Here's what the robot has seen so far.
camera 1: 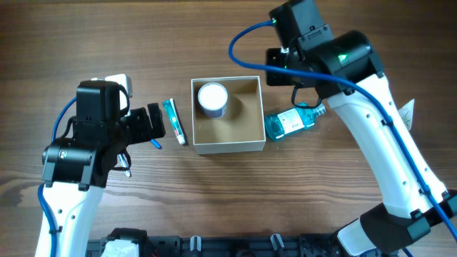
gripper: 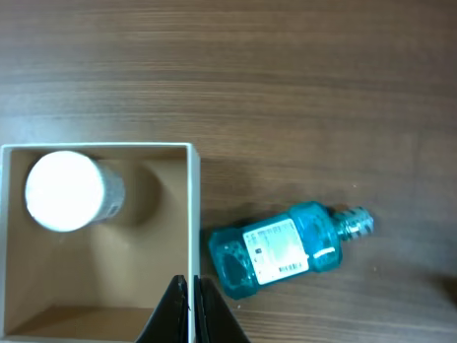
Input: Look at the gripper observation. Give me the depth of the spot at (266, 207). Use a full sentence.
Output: Along the camera's viewing axis, the spot at (266, 207) is 15.2 inches out.
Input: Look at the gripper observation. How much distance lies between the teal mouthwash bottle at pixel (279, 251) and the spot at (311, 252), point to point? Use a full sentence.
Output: A string stretched from the teal mouthwash bottle at pixel (279, 251) to the spot at (311, 252) would measure 1.3 inches.
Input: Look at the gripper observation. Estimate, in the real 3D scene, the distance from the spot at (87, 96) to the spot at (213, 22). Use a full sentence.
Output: In the real scene, the spot at (87, 96) and the spot at (213, 22) are separated by 7.4 inches, point to point.
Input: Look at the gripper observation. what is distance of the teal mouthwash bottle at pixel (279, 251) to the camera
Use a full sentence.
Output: The depth of the teal mouthwash bottle at pixel (279, 251) is 13.1 inches.
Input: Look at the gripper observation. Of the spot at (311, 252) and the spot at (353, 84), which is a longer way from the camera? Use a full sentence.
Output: When the spot at (311, 252) and the spot at (353, 84) are compared by camera distance, the farther is the spot at (353, 84).
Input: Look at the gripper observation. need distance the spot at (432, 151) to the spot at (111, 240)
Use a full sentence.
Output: Measured point to point, the spot at (432, 151) and the spot at (111, 240) are 15.6 inches apart.
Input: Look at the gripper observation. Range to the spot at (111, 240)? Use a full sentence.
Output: Along the camera's viewing axis, the spot at (111, 240) is 14.9 inches out.
